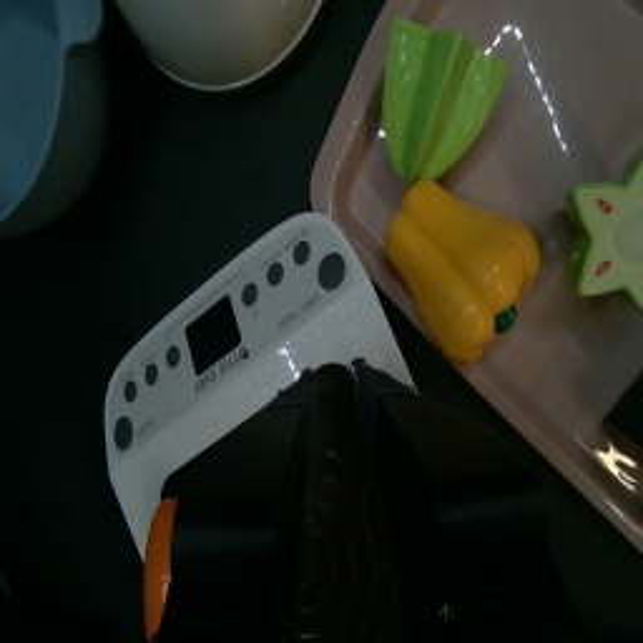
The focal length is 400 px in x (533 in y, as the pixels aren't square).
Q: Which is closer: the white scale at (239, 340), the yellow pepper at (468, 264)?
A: yellow pepper
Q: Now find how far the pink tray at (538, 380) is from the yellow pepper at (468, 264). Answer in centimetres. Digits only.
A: 6.8
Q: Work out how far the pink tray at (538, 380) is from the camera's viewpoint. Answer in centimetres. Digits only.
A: 18.5
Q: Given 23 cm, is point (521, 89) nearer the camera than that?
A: yes
